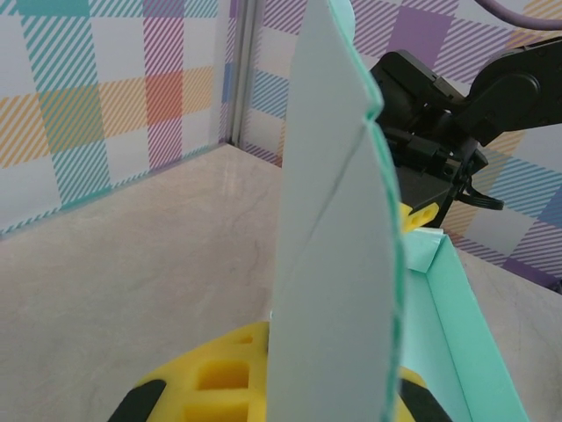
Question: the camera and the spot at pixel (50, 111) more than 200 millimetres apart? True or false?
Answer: true

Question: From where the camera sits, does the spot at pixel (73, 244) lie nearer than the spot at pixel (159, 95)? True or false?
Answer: true

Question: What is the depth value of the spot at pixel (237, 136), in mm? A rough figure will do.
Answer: Somewhere near 842 millimetres.

